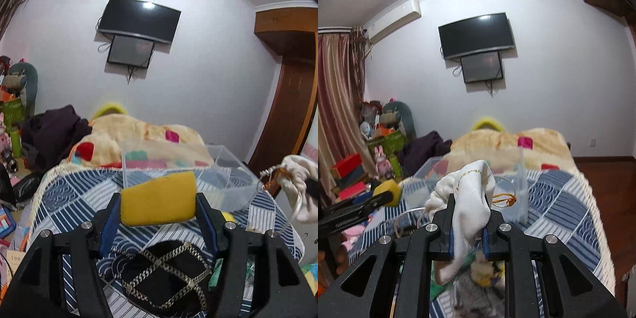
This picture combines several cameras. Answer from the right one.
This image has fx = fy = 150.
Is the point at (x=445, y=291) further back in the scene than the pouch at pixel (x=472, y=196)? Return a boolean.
True
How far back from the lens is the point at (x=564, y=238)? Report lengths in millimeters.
187
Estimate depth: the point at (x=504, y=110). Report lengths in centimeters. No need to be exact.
153
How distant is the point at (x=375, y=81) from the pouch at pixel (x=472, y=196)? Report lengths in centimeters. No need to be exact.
241
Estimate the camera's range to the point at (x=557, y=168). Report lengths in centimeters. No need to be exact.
58
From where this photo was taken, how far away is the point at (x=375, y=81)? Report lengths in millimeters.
1618
